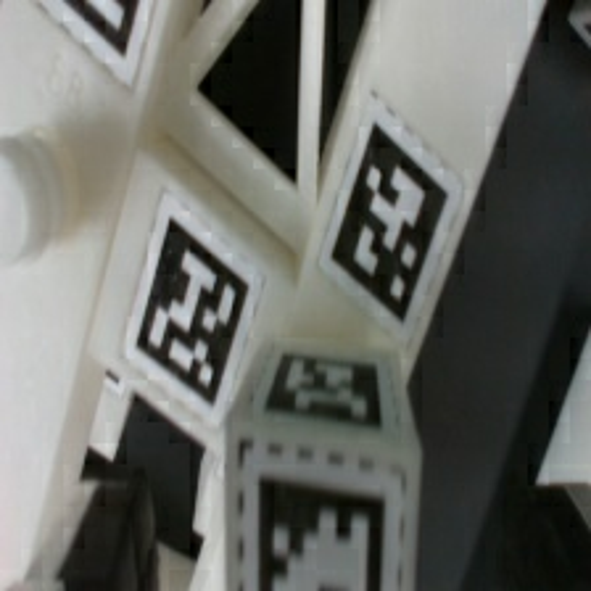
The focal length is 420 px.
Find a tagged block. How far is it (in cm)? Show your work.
Pixel: (323, 473)
Edges: (228, 468), (418, 468)
Apparent size = 418 − 228 = 190 px
Physical size ≈ 3.1 cm
Depth = focal length × physical size ÷ apparent size = 420 × 3.1 ÷ 190 = 6.9 cm
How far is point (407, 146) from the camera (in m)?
0.093
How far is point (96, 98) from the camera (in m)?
0.089
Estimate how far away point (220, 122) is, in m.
0.100
